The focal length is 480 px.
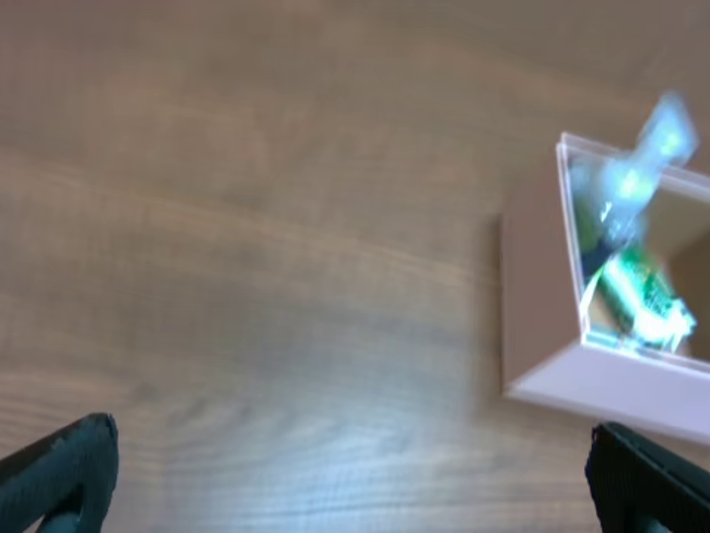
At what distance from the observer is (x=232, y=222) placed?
39.9cm

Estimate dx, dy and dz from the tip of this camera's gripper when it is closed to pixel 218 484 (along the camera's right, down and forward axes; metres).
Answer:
(-0.083, 0.099, 0.197)

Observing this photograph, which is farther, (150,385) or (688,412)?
(688,412)

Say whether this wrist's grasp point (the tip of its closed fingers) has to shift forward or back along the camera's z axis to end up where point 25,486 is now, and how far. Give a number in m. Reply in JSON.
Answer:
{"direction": "back", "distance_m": 0.026}

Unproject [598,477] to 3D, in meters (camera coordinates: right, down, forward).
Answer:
(0.047, 0.041, 0.091)

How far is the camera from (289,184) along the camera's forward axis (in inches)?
17.12

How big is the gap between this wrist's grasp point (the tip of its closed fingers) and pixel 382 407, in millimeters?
257

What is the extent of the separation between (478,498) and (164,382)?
8.84 inches

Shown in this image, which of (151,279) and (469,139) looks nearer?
(151,279)

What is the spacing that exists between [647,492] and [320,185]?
0.390 m

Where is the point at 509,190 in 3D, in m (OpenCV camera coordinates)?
(0.161, -0.079, 0.499)

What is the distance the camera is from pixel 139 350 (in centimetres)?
32.5

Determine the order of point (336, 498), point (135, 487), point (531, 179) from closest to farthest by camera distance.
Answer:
1. point (135, 487)
2. point (336, 498)
3. point (531, 179)

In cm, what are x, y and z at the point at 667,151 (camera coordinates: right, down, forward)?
(20.3, -7.4, 30.9)

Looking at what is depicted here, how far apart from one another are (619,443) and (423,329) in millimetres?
302

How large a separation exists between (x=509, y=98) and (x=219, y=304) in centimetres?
44.3

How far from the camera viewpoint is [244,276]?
37.4 cm

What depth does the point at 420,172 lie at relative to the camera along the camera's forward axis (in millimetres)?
483

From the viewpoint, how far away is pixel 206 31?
0.528 meters

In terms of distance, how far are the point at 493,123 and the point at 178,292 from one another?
39.9 centimetres

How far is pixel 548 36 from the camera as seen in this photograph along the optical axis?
2.022 ft

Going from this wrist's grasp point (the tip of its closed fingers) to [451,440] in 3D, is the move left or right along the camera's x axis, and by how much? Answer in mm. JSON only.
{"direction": "right", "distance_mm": 70}

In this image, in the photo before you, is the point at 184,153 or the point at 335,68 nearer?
the point at 184,153

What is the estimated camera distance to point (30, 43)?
45.8 cm

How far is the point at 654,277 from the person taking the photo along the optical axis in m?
0.435

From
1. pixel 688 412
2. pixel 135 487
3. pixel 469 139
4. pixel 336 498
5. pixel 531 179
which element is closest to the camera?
pixel 135 487

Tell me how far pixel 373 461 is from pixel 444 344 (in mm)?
109
